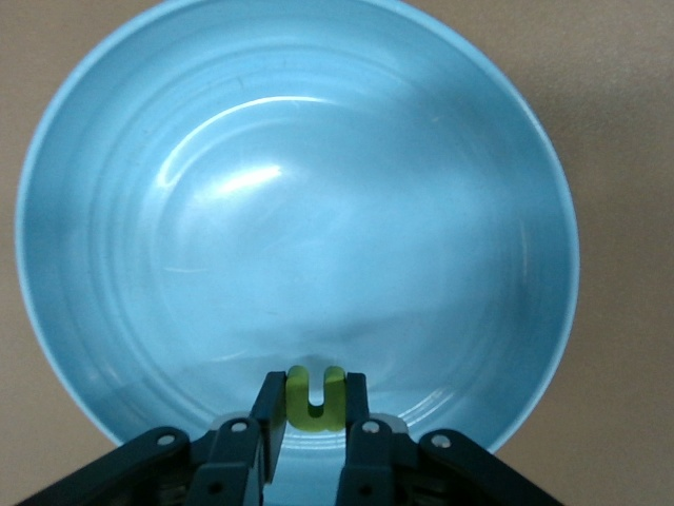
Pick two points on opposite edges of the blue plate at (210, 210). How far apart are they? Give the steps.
Actual size ~ 19.1 cm
Opposite edges: (16, 216), (576, 229)
Apparent size = sqrt((576 - 16)**2 + (229 - 216)**2) = 560 px
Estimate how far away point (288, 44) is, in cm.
13.6
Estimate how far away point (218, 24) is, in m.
0.13
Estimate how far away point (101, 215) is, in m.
0.16
